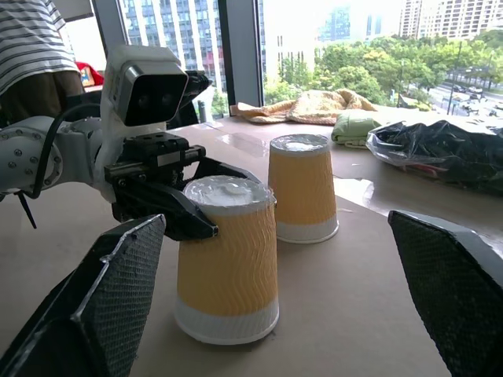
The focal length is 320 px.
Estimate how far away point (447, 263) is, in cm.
7.2
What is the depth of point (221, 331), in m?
0.189
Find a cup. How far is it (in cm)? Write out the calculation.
Pixel: (228, 305)
Opposite edges: (227, 177), (227, 344)
Size in pixels = 344 - 177 = 167 px
Real size ≈ 10.4 cm
Distance from the camera = focal length × real size / size in pixels = 320 × 10.4 / 167 = 19.9 cm
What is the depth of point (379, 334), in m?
0.190
